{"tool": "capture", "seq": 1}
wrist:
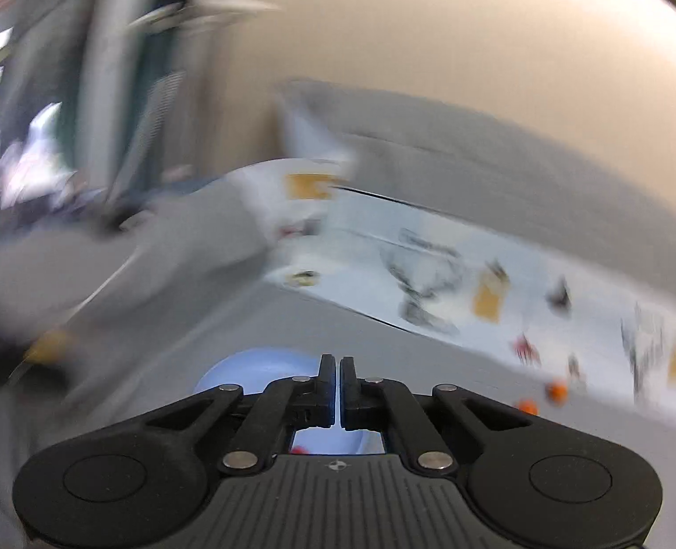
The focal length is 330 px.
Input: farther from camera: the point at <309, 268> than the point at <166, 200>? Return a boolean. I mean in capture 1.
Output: true
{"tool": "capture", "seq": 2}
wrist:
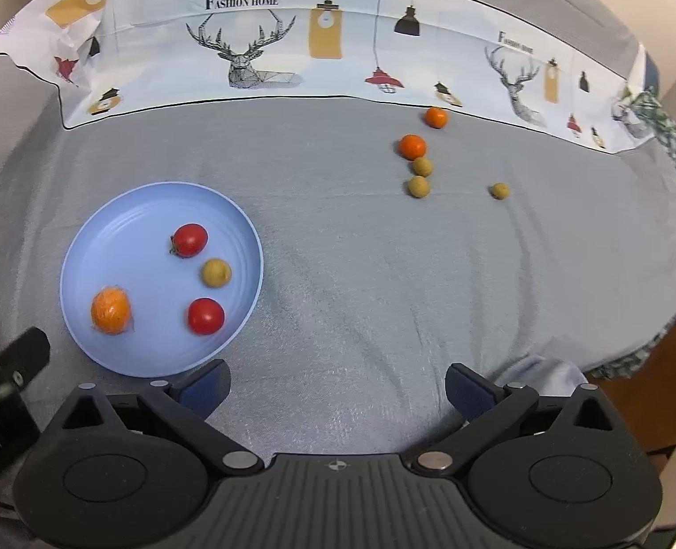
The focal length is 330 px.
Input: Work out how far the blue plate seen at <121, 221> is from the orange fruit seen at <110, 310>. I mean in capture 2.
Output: The real-world distance between the blue plate seen at <121, 221> and the orange fruit seen at <110, 310> is approximately 4.4 inches.
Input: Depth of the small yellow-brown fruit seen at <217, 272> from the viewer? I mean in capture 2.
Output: The camera's distance to the small yellow-brown fruit seen at <217, 272> comes out to 10.5 inches.
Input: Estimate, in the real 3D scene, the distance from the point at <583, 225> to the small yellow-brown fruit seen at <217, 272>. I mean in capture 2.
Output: From the point at <583, 225> to the small yellow-brown fruit seen at <217, 272> it is 23.2 inches.
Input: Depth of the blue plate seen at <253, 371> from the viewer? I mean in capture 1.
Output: The depth of the blue plate seen at <253, 371> is 15.8 inches.
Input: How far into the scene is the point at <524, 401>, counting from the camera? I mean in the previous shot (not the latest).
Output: The point at <524, 401> is at a depth of 17.6 inches.
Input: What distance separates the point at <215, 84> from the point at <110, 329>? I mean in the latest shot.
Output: The direct distance between the point at <215, 84> and the point at <110, 329> works out to 15.8 inches.
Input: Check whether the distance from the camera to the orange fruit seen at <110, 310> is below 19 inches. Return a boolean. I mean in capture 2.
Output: true
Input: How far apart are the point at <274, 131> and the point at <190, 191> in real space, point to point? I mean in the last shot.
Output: The distance of the point at <274, 131> from the point at <190, 191> is about 6.2 inches.
